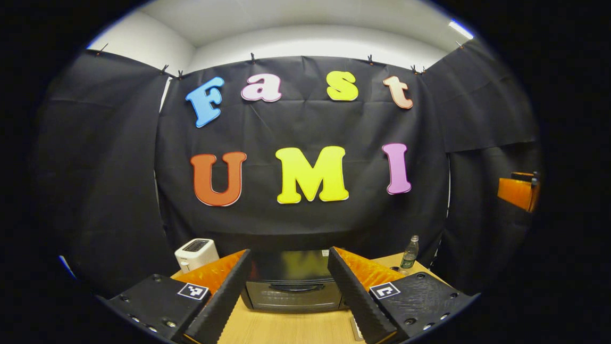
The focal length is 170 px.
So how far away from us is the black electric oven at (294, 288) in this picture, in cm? Around 33.8 cm
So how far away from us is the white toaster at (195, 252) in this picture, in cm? Around 50.2 cm
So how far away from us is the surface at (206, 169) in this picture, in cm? Around 79.4 cm
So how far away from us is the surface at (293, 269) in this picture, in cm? Around 42.5 cm
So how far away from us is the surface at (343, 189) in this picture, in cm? Around 84.0 cm
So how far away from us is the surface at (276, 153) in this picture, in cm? Around 82.7 cm
